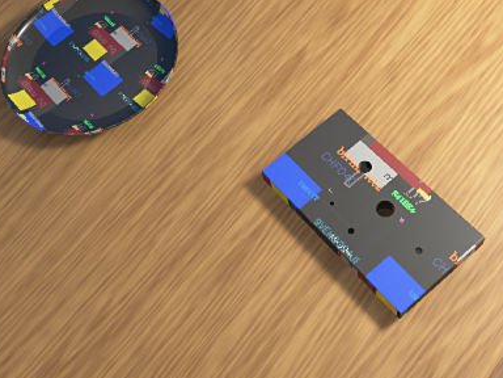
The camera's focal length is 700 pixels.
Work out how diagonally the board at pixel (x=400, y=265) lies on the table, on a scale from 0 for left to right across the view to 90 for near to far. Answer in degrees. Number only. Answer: 51
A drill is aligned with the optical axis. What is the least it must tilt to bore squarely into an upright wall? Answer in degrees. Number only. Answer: 63
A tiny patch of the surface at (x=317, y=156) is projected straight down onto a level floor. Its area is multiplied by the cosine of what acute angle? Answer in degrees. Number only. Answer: 0
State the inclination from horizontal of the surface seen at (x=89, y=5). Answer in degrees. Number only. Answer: 20
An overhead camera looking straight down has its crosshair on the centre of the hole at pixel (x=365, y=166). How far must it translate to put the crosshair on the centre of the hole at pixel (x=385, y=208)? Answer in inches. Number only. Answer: 2
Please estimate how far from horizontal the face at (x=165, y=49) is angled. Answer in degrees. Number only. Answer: 22
